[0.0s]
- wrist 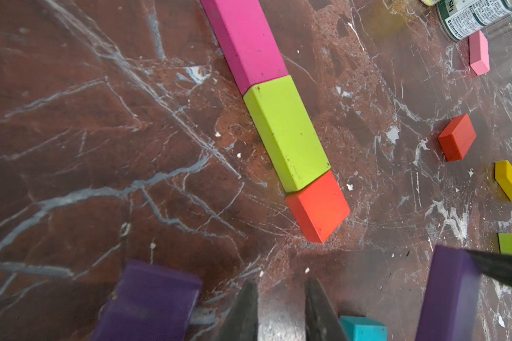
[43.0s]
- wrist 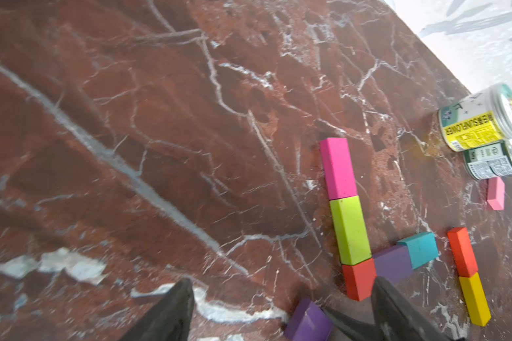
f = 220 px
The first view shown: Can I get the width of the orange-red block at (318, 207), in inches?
I'd say 1.3 in.
